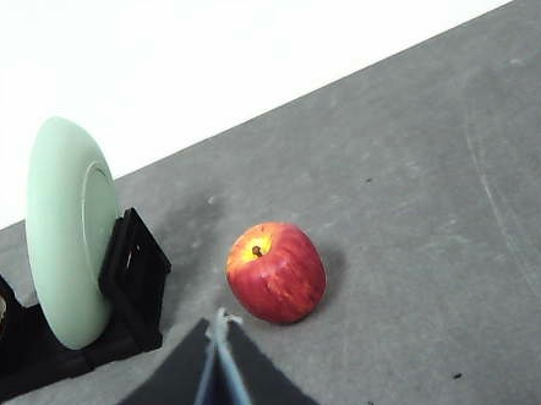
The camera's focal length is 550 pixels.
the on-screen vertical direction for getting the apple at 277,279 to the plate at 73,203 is up
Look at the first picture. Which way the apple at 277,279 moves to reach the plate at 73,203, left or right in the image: left.
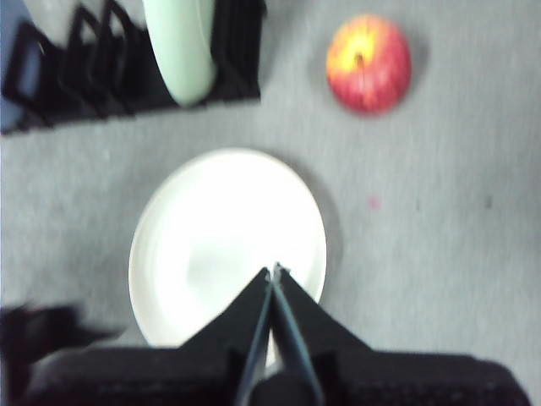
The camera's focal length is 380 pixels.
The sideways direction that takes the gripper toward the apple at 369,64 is right.
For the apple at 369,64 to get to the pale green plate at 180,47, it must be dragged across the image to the left.
